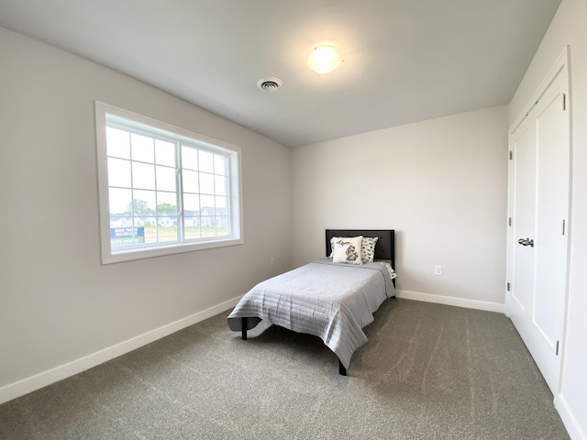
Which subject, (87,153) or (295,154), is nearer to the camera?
(87,153)

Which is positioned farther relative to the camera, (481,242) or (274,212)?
(274,212)

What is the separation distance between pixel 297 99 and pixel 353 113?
74 cm

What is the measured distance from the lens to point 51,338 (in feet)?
5.57

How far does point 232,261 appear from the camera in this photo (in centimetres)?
308

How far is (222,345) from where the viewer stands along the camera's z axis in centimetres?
216

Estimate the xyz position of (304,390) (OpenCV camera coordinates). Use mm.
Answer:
(74, 1107, 1578)

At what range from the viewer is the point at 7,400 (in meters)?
1.51

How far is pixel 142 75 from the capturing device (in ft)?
6.79

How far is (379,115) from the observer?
2916 mm

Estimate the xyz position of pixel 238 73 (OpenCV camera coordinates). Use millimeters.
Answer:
(-463, -1221, 2035)

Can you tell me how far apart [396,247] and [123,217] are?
3.15m

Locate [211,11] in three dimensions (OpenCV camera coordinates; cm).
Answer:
(-48, -123, 144)

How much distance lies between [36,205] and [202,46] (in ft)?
5.15

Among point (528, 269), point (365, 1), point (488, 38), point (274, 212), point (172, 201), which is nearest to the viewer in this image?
point (365, 1)

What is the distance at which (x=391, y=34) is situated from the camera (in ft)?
5.31

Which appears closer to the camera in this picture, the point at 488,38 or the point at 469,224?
the point at 488,38

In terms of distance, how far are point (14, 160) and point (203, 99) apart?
4.98 feet

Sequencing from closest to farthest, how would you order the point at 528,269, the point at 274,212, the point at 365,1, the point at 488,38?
the point at 365,1
the point at 488,38
the point at 528,269
the point at 274,212

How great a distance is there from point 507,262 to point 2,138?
4.35m

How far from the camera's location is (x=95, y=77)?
1.91 m

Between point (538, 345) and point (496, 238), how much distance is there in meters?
1.34

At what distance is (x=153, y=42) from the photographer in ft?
5.50
